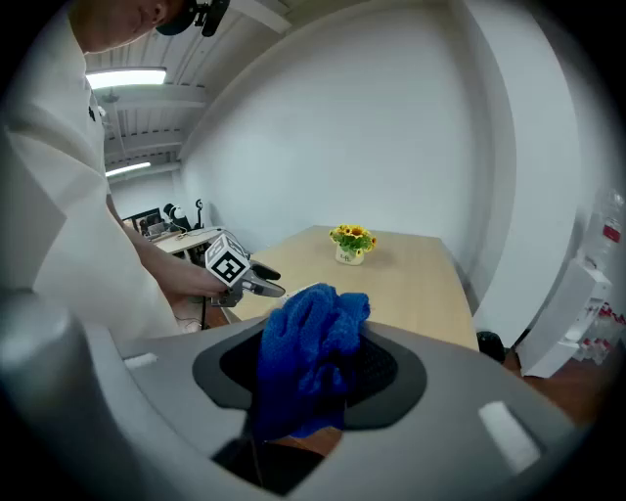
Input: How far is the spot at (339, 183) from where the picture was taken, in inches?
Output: 41in.
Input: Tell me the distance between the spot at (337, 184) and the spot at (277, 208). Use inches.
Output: The distance is about 28in.
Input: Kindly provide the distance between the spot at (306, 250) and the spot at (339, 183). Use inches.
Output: Close to 24in.
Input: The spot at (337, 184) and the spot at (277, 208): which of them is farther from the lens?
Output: The spot at (277, 208).
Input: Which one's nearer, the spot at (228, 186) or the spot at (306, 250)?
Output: The spot at (306, 250) sits closer.
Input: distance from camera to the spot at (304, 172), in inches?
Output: Approximately 46in.
